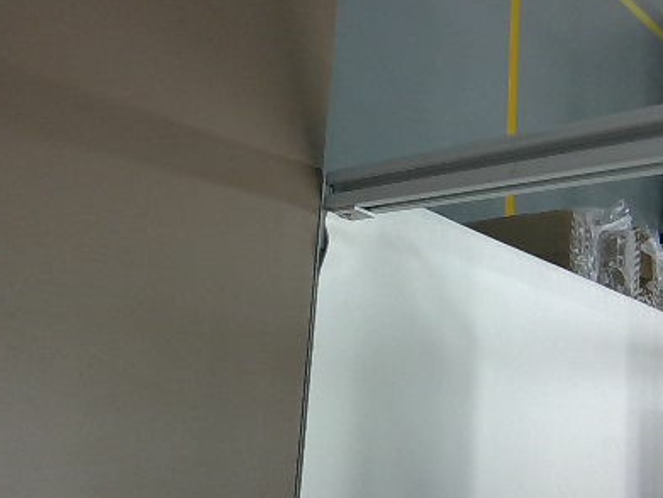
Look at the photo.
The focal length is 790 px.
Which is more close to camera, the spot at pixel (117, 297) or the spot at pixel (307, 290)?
The spot at pixel (117, 297)
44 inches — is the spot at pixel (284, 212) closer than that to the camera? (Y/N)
Y
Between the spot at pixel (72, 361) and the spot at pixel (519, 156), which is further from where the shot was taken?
The spot at pixel (519, 156)
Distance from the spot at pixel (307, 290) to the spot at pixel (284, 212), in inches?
Around 2.5 inches
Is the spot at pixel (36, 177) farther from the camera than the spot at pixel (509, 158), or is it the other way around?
The spot at pixel (509, 158)
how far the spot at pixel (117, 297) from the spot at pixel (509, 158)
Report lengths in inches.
Around 10.4 inches
